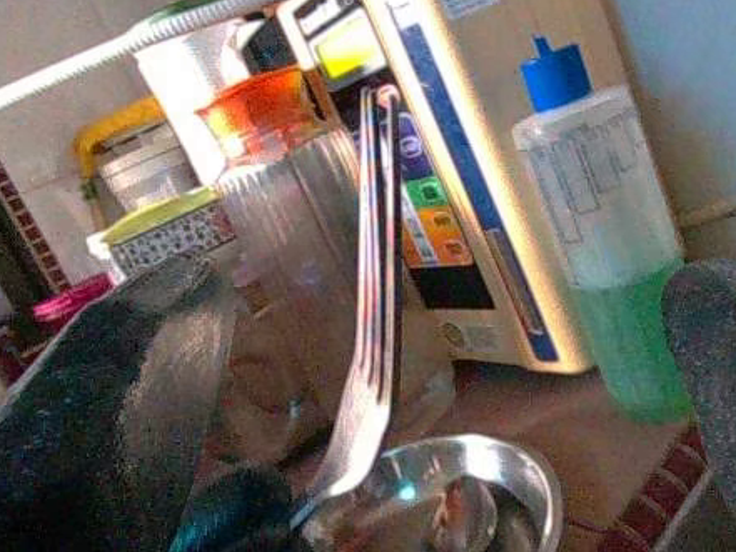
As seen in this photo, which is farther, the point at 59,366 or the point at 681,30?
the point at 681,30

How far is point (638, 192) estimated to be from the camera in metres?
0.32

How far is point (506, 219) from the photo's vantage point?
370 millimetres

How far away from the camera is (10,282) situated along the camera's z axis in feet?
3.11

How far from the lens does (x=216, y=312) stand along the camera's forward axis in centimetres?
9.4

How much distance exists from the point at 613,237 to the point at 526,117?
8.5 cm

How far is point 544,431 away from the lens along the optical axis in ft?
1.25

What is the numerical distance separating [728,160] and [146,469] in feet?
1.51

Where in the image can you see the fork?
(371, 311)

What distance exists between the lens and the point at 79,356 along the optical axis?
0.07 meters

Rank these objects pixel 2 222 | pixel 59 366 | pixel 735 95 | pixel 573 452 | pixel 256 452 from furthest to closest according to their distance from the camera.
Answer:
pixel 2 222 > pixel 256 452 > pixel 735 95 > pixel 573 452 > pixel 59 366

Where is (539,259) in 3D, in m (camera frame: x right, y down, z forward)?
(0.095, -0.009, 0.366)

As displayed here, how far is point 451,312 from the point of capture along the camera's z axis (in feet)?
1.47

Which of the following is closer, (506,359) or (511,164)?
(511,164)

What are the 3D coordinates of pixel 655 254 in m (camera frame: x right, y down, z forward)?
(0.142, -0.011, 0.321)

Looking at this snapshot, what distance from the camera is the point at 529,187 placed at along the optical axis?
0.36 metres

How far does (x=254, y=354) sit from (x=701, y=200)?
1.098 feet

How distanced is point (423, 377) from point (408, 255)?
84mm
